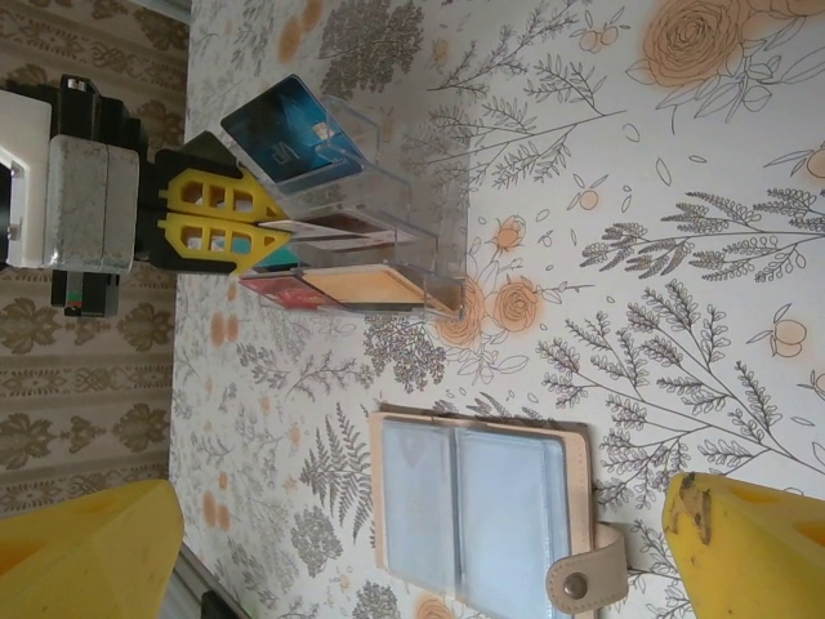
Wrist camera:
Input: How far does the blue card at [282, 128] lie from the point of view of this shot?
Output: Approximately 259 millimetres.
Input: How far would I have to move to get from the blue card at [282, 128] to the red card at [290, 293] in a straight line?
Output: Roughly 141 millimetres in a straight line.
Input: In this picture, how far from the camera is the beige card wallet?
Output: Close to 260 millimetres.
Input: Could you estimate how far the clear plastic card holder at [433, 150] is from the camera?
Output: Approximately 315 millimetres.
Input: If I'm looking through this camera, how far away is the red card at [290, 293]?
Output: Around 371 millimetres.
